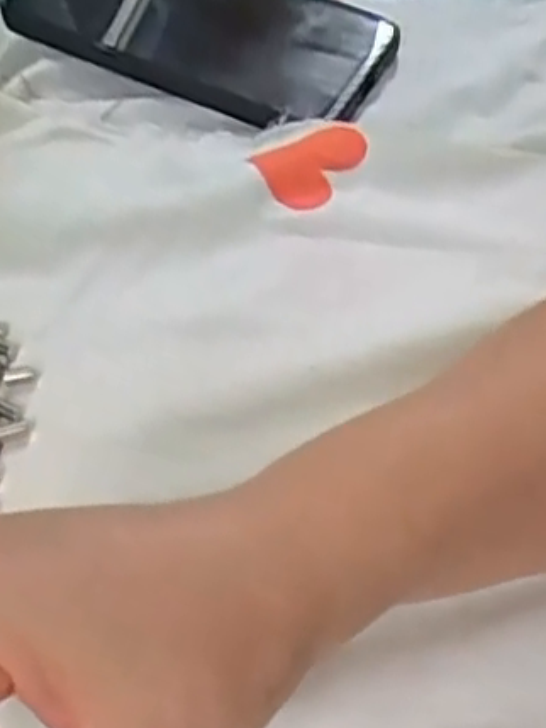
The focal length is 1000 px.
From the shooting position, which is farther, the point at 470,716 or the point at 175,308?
the point at 175,308

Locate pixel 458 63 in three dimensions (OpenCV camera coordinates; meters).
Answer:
(0.079, -0.125, 0.437)

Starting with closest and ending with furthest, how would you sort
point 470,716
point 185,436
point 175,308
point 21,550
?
point 21,550
point 470,716
point 185,436
point 175,308

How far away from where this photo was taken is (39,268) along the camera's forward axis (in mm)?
380

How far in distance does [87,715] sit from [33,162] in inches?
10.91

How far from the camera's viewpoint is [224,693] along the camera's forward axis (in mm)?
198

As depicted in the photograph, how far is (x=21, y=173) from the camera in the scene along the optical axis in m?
0.411

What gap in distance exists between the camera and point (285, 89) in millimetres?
423

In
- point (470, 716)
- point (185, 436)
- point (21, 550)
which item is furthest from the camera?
point (185, 436)

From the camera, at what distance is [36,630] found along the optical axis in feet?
0.614

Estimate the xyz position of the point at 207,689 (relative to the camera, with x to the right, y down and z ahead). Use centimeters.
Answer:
(-1.3, 6.6, 19.6)

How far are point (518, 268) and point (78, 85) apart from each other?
20.9 centimetres

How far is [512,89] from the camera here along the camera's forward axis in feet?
1.407

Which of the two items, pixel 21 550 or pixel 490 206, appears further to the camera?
pixel 490 206

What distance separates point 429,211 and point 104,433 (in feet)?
0.500

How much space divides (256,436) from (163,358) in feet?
0.164

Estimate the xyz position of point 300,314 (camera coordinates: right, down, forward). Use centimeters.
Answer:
(1.0, -1.7, 35.4)

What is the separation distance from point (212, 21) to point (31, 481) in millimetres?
222

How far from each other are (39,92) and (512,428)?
286 millimetres

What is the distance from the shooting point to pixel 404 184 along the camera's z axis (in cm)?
39.6

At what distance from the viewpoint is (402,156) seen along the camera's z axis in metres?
0.402

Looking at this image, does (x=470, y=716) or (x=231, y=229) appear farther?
(x=231, y=229)

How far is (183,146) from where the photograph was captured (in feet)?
1.376
